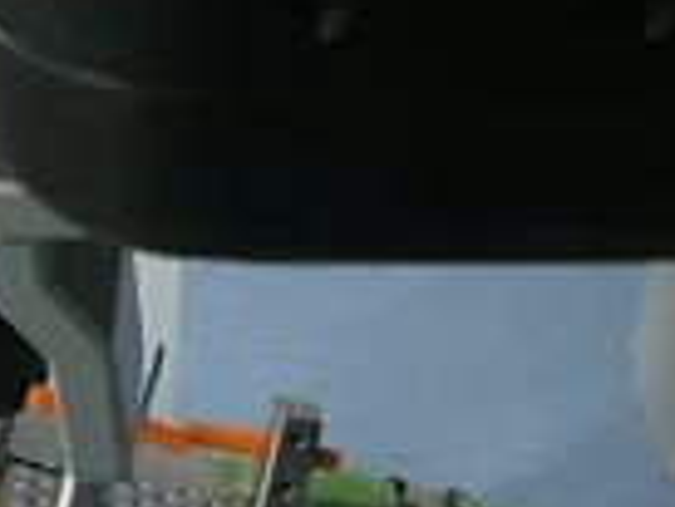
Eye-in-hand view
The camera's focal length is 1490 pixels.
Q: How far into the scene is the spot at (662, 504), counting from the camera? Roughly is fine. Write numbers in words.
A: Thirty inches
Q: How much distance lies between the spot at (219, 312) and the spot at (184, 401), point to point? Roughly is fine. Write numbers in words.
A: Four inches
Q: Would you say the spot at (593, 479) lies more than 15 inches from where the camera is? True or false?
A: True
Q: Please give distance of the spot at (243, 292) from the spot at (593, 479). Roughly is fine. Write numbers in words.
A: Ten inches
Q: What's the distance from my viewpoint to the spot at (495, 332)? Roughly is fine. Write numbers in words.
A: Thirty-six inches
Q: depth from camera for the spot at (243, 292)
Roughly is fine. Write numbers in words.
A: Thirty-six inches
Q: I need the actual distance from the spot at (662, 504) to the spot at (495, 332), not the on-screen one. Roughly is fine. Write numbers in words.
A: Seven inches
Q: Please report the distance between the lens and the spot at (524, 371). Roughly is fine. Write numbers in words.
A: Thirty-four inches
